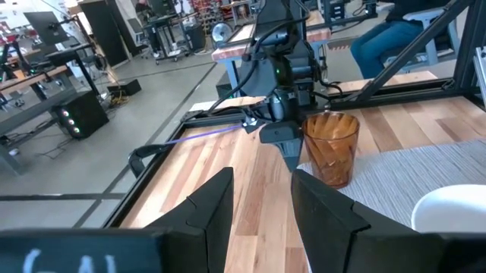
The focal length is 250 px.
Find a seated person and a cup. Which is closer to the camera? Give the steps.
Seated person: at (395, 38), depth ~ 154.8 cm
Cup: at (330, 148), depth ~ 40.7 cm
Comparison: 40.7 < 154.8
Closer: cup
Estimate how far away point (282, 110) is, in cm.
43.2
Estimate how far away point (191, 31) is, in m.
5.848
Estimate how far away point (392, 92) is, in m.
0.687
